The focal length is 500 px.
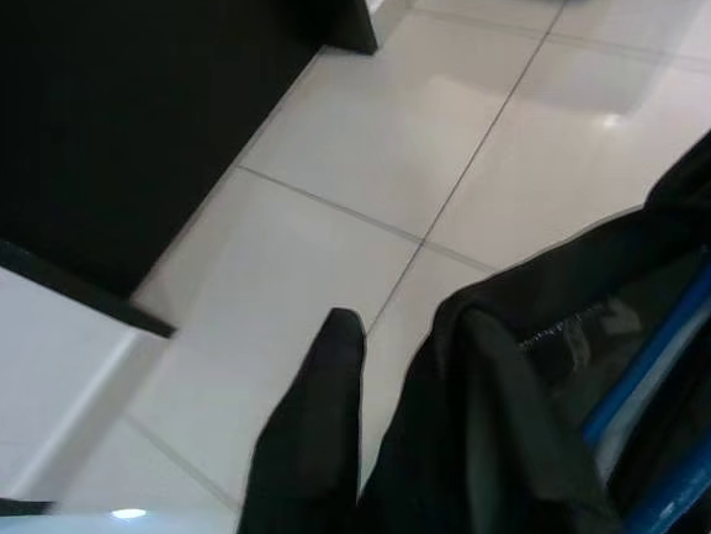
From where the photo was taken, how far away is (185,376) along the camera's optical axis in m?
0.87

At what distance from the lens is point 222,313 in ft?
2.97

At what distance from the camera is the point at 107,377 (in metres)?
0.83

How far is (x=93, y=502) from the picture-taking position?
818 mm

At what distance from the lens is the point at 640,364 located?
0.12m

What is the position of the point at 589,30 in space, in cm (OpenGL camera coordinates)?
(48.5, 49.2, -101.2)

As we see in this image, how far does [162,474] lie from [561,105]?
37.86 inches

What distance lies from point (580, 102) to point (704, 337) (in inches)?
37.27

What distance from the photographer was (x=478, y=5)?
1.12m

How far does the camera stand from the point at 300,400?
0.07 meters

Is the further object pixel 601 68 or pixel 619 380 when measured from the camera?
pixel 601 68

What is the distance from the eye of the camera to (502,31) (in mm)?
1069

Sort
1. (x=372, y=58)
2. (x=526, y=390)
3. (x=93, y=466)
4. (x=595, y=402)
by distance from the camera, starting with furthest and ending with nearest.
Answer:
(x=372, y=58)
(x=93, y=466)
(x=595, y=402)
(x=526, y=390)

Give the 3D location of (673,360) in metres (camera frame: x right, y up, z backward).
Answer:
(0.075, -0.022, -0.117)

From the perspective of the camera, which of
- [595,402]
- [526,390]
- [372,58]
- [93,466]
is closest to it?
[526,390]

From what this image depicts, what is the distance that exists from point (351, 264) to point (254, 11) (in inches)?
19.58

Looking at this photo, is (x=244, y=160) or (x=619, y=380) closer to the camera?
(x=619, y=380)

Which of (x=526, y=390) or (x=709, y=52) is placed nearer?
(x=526, y=390)

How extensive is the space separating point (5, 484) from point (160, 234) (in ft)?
1.48

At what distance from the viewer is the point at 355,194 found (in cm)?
95.4

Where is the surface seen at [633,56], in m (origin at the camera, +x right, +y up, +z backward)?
(0.545, 0.414, -0.955)

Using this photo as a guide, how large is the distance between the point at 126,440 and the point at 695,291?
914 millimetres

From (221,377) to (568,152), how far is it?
0.73 meters
